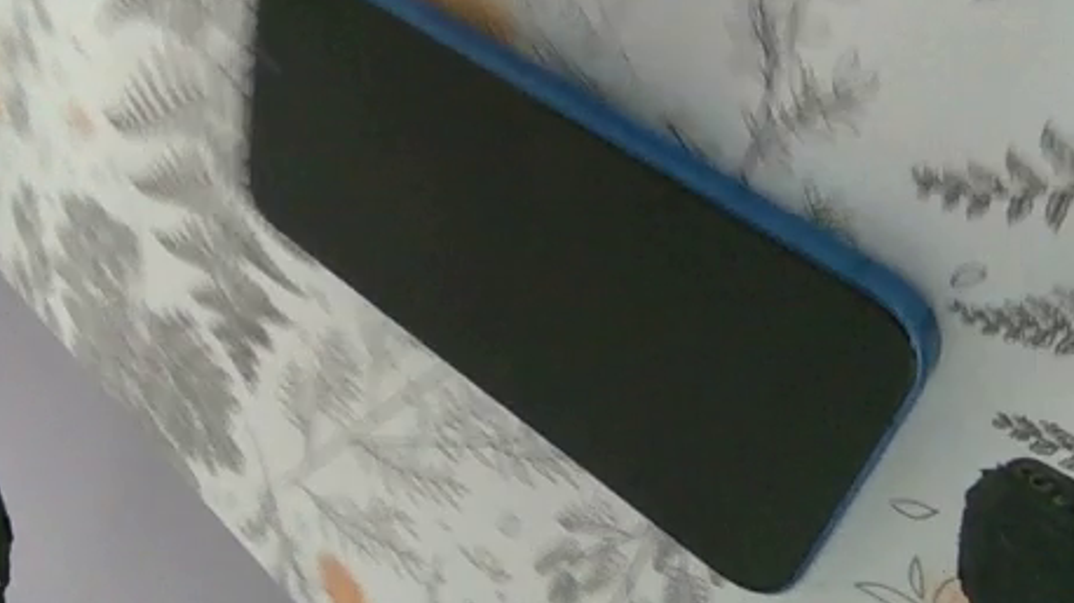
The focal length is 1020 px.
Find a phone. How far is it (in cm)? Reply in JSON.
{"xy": [695, 339], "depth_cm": 17.0}
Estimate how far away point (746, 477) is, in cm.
17.2
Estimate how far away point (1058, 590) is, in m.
0.08
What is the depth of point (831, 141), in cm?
15.0
